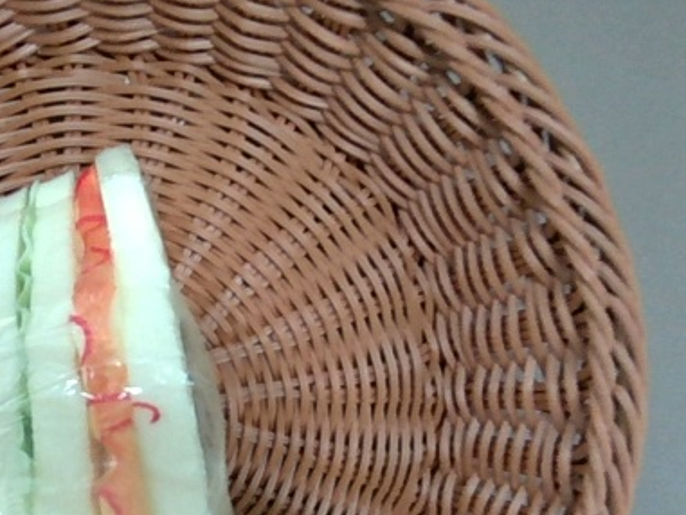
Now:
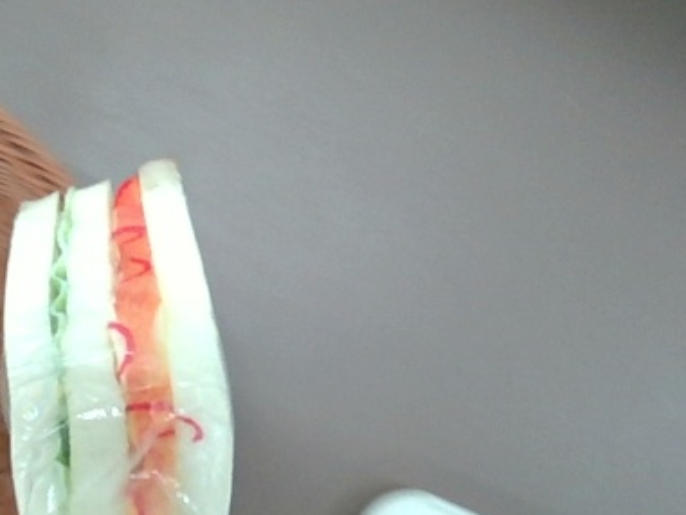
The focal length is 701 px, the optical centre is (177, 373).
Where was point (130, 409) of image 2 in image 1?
moved
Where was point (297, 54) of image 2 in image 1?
out of view
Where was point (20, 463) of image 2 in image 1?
moved
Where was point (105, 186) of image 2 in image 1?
moved
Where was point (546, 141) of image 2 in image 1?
out of view
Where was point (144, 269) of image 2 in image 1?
moved
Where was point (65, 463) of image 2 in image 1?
moved
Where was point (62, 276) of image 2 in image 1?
moved
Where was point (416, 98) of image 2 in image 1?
out of view
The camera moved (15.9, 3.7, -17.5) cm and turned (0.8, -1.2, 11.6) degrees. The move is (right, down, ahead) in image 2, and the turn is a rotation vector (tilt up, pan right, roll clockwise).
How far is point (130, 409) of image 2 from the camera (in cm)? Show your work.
In image 1: it moved, so can't triangulate
Depth by eye ≈ 14.4 cm
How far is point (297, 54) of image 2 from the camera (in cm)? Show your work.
In image 1: out of view, so can't triangulate
Depth by eye ≈ 39.9 cm
